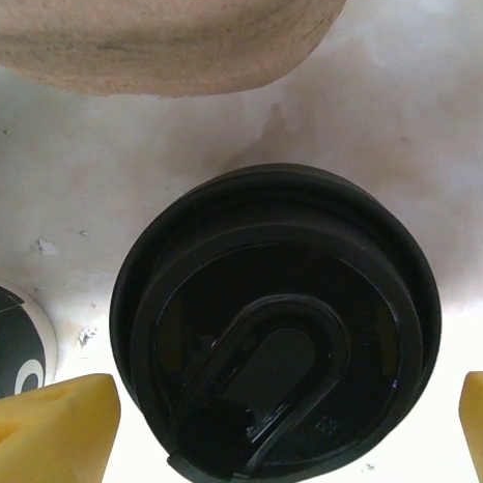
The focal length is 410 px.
my fingertips and the black lid at column 278, row 321, less than 40mm apart?

yep

